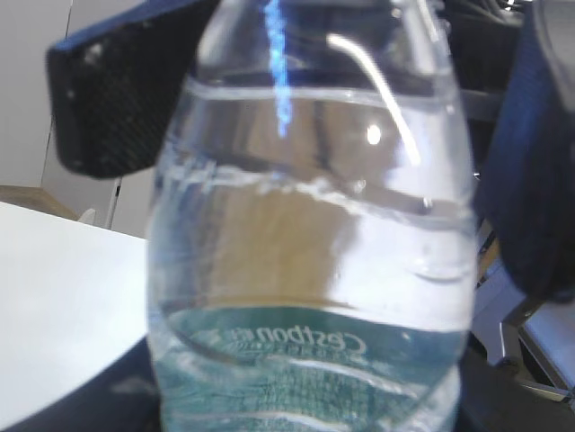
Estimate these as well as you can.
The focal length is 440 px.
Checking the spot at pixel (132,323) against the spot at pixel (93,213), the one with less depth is the spot at pixel (132,323).
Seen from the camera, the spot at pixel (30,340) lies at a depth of 47.5 centimetres.
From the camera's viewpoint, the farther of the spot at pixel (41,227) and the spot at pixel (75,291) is the spot at pixel (41,227).
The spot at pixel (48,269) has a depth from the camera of 57.5 centimetres.
